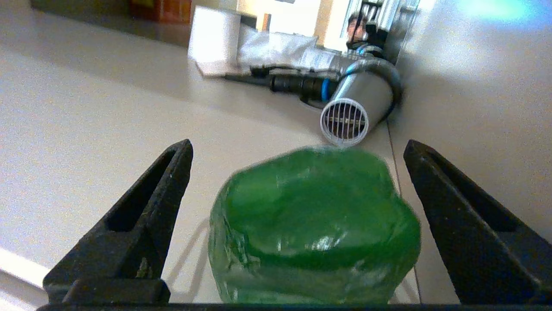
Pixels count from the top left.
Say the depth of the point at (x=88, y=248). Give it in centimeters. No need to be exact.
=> Somewhere near 7 centimeters.
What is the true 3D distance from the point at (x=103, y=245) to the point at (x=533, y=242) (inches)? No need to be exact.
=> Estimated: 4 inches.
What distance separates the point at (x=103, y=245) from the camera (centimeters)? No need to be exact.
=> 7 centimeters or so.
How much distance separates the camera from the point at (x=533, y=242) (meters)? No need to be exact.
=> I'd say 0.07 meters.
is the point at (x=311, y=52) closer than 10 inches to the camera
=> No.
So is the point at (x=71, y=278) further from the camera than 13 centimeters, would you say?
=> No.
